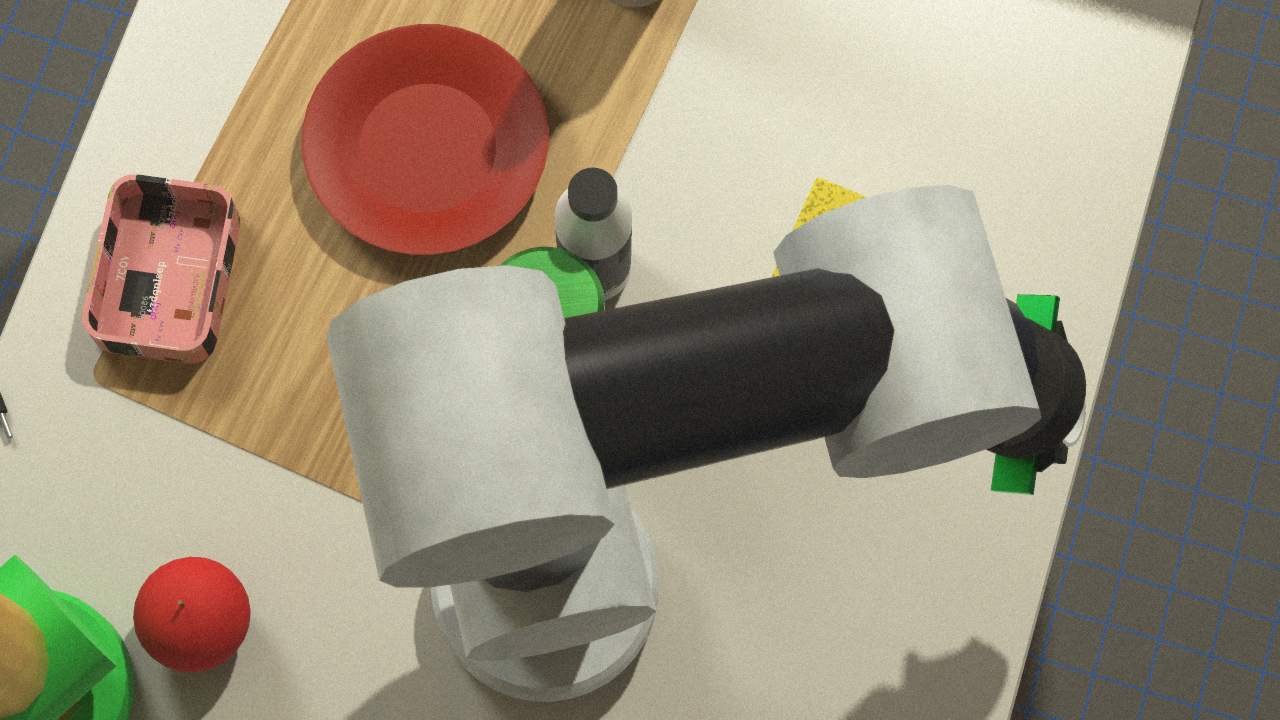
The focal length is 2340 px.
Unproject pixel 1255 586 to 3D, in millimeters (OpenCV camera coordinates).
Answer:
(641, 236, 2434)

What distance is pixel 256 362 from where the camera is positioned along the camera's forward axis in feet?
4.99

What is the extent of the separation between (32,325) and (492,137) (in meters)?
0.33

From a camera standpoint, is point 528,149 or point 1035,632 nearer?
point 528,149

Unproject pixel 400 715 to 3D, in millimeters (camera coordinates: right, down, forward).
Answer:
(-150, 222, 1460)

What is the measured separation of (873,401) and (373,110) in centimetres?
55.7

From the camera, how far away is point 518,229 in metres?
1.55

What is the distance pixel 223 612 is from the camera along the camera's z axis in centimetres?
141.8

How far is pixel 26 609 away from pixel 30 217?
1.27 m

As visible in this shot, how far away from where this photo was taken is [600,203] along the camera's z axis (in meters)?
1.40

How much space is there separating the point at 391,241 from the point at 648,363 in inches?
19.30

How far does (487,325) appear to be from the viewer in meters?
1.03

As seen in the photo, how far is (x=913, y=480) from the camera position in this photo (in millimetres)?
1506

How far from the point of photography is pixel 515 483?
1.01 meters

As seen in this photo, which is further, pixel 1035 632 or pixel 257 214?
pixel 1035 632

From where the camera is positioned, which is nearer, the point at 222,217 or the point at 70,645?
the point at 70,645

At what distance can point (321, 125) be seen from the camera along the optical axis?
154.9 centimetres
